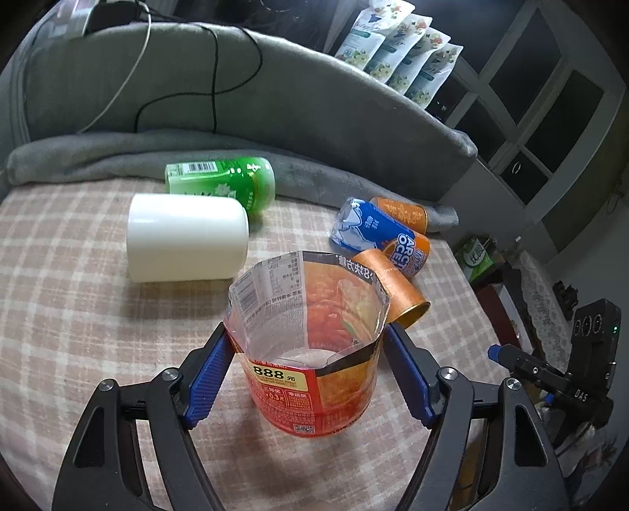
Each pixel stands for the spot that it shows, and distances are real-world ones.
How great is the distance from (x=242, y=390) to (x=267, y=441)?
46 mm

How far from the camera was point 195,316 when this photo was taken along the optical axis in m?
0.18

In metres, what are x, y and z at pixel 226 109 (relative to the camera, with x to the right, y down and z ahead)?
(-0.105, -0.190, 0.248)

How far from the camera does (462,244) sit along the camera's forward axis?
2.237ft

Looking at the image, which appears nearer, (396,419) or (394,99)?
(396,419)

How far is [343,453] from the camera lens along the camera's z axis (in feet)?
0.51

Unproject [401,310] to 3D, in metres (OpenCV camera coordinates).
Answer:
(0.081, 0.043, 0.200)

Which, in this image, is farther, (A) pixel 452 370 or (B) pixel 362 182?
(B) pixel 362 182

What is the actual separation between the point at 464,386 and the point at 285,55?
33.0 centimetres

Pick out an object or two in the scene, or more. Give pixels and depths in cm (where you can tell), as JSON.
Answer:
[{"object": "rolled grey blanket", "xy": [314, 173], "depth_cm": 31.7}, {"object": "white cup", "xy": [189, 238], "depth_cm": 15.7}, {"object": "red-orange cut-bottle cup", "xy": [310, 353]}, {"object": "checked cloth", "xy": [79, 314]}, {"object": "green cup", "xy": [227, 181], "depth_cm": 22.1}, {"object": "blue-orange cup", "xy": [376, 235], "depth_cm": 27.5}]

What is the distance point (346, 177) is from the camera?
0.34 metres

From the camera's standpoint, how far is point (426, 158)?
1.245 feet

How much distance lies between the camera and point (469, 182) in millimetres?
455

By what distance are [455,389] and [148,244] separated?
0.19 meters

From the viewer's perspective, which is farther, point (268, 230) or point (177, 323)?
point (268, 230)

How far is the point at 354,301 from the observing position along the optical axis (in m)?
0.13

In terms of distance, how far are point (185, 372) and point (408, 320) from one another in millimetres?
234

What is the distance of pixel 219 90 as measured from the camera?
222 millimetres
